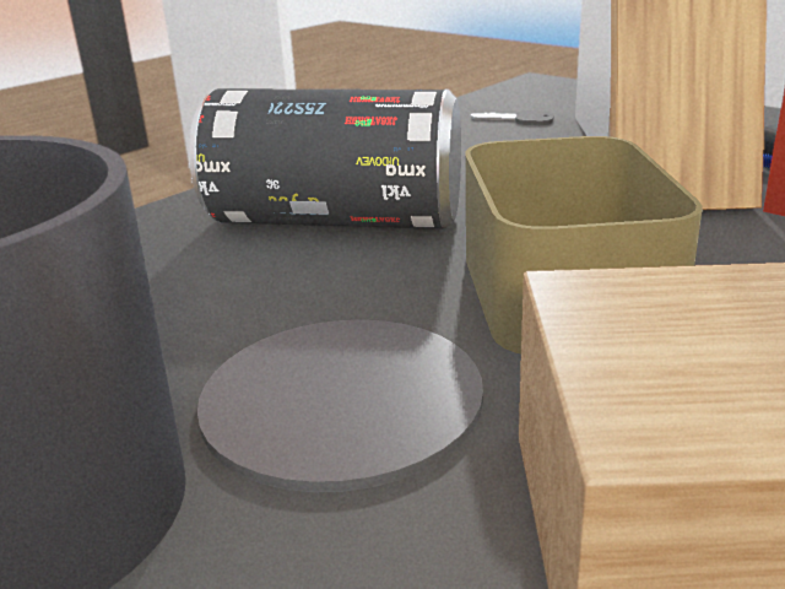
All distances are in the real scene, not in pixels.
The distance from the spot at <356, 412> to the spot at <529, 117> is 0.359 m.
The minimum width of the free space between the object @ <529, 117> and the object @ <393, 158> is 0.153 m.
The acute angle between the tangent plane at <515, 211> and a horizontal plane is 90 degrees.
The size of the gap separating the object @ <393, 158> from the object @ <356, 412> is 0.079 m.
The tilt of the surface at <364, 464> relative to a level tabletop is 0 degrees.
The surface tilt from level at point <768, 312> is 0 degrees.
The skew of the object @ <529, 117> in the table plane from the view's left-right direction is 13 degrees.
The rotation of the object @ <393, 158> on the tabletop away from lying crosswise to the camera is 10 degrees.
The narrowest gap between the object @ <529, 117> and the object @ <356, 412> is 0.292 m.
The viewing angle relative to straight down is 63 degrees.
